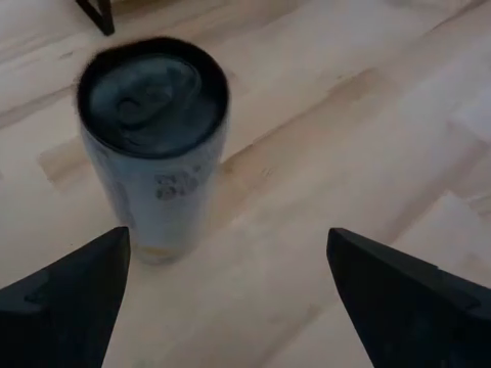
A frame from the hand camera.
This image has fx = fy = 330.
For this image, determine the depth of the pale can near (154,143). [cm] That's 11.5 centimeters.
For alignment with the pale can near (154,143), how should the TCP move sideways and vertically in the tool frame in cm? Just 2.8 centimeters left and 3.0 centimeters up.
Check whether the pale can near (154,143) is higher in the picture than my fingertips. Yes.
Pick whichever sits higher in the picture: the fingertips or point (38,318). In the picture, the fingertips appear higher than point (38,318).
